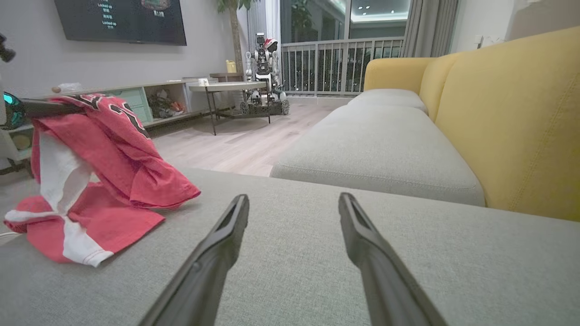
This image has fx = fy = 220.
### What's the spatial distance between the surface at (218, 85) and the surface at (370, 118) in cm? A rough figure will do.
169

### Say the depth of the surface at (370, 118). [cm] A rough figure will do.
102

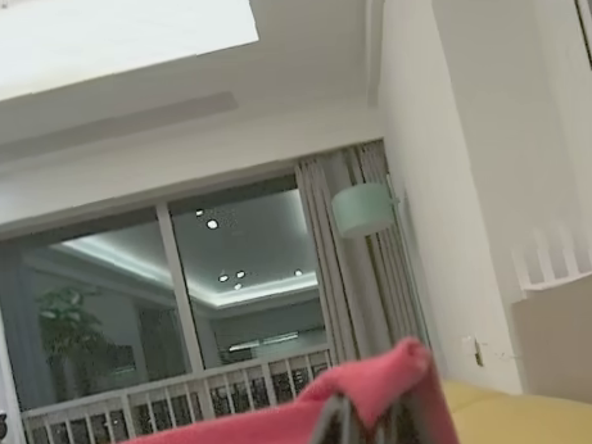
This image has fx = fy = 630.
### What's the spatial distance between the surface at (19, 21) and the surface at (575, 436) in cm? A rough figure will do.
278

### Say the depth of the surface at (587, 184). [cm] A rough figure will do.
170

